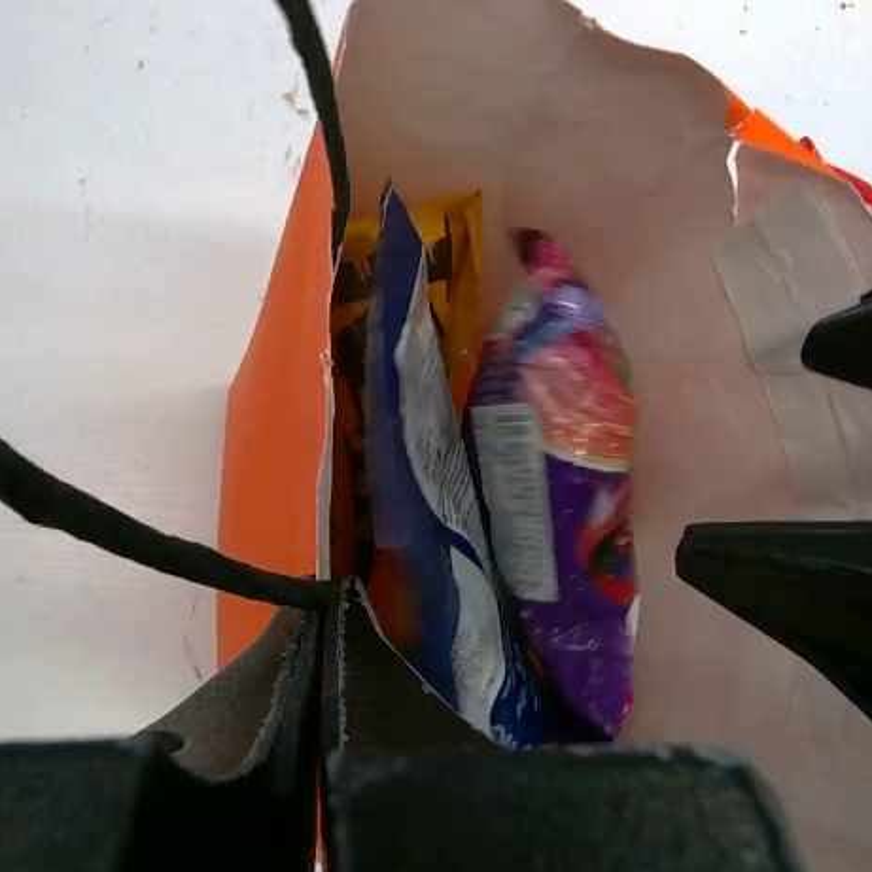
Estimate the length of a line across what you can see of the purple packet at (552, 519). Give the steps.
True size ≈ 13.7 cm
Edges: (552, 241), (552, 680)
Size in the image = 680 − 241 = 439 px
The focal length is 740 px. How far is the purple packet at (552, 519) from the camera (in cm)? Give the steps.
Distance from the camera = focal length × true size ÷ size in the image = 740 × 13.7 ÷ 439 = 23.1 cm
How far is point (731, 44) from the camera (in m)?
0.550
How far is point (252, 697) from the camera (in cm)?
8.9
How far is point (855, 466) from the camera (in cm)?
19.9
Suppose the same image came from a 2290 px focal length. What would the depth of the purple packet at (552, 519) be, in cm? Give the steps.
Distance from the camera = focal length × true size ÷ size in the image = 2290 × 13.7 ÷ 439 = 71.5 cm
